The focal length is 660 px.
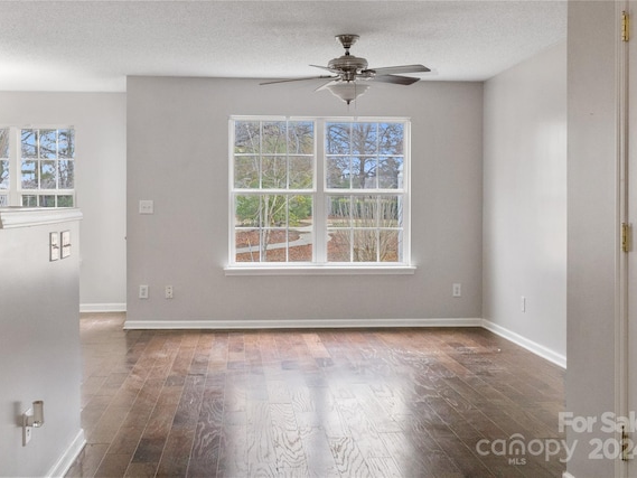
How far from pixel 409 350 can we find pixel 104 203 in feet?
13.1

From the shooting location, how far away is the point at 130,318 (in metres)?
6.53

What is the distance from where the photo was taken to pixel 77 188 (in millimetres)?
7489

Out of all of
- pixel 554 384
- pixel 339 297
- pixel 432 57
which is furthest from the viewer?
pixel 339 297

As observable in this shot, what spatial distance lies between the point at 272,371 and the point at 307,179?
253 centimetres

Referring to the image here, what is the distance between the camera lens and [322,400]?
159 inches

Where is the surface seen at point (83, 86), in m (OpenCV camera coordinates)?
(-2.52, -1.63, 7.09)

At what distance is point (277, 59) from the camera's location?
574cm

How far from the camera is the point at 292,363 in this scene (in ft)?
16.6

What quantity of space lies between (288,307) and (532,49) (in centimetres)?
329

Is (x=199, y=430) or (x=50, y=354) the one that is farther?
(x=199, y=430)

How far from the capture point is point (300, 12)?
441 centimetres

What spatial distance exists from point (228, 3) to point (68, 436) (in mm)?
2734

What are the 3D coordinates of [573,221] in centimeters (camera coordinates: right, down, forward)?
(104, -7, 271)

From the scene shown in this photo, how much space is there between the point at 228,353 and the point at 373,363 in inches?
47.4

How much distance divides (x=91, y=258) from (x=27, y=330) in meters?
5.30

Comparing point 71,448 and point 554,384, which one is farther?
point 554,384

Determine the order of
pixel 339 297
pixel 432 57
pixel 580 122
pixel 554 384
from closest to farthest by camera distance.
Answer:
pixel 580 122 < pixel 554 384 < pixel 432 57 < pixel 339 297

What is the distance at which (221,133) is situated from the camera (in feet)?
21.6

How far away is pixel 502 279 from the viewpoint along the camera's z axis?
6328mm

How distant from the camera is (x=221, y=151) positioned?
6582 millimetres

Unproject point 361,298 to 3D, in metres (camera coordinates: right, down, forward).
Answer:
(0.43, 0.60, 6.73)
